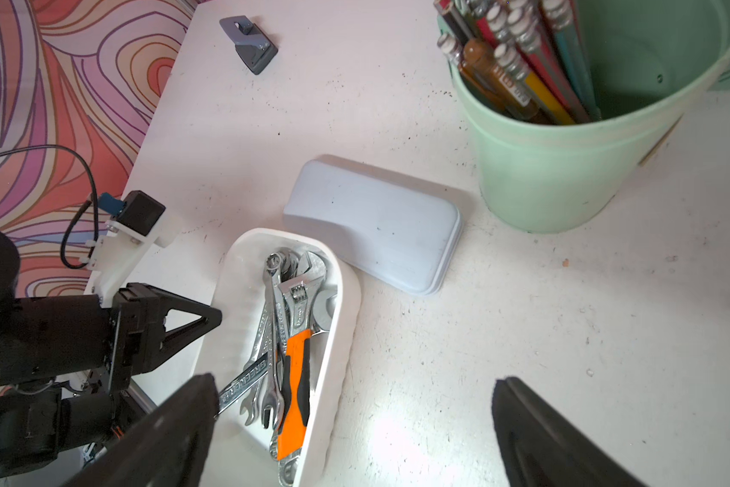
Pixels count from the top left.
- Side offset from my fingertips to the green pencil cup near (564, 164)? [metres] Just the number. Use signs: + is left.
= -0.099
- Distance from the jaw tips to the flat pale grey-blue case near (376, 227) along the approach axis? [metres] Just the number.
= 0.209
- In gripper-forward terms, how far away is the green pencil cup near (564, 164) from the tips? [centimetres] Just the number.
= 7.9
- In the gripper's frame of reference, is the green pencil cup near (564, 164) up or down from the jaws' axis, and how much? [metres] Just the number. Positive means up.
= 0.051
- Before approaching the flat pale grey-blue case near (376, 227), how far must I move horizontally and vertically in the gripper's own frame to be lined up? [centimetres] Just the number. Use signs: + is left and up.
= (-1.2, -4.5)
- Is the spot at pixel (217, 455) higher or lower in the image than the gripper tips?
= Lower.
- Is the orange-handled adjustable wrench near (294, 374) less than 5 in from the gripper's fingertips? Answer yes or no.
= No.
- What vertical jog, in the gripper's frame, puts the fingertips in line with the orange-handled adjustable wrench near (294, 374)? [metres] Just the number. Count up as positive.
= -0.163
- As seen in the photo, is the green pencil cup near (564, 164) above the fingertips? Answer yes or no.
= Yes.
